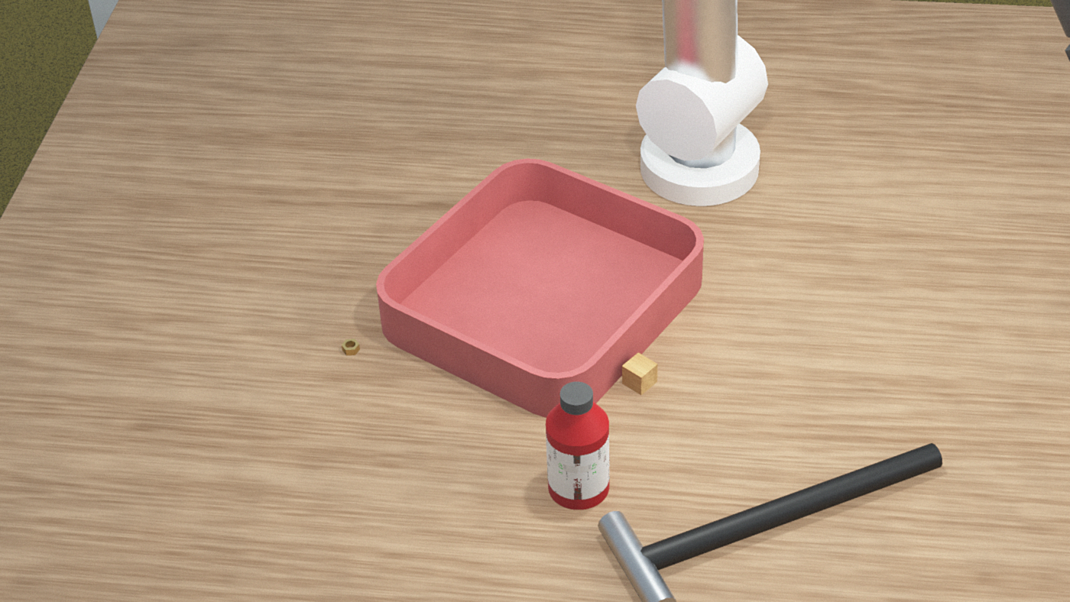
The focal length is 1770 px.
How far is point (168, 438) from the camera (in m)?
1.757
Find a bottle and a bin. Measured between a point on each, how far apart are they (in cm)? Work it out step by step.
Bottle: at (578, 449), depth ≈ 161.3 cm
Bin: at (540, 283), depth ≈ 190.2 cm
Offset in the image plane ≈ 15.7 cm
Depth offset = 190.2 - 161.3 = 28.9 cm
Distance = √(offset in the image plane² + depth offset²) = √(15.7² + 28.9²) = 32.9 cm
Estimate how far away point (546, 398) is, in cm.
174.1
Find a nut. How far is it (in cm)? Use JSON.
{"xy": [351, 350], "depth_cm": 182.9}
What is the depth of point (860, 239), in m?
1.943
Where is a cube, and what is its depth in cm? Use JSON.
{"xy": [640, 373], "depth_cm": 176.5}
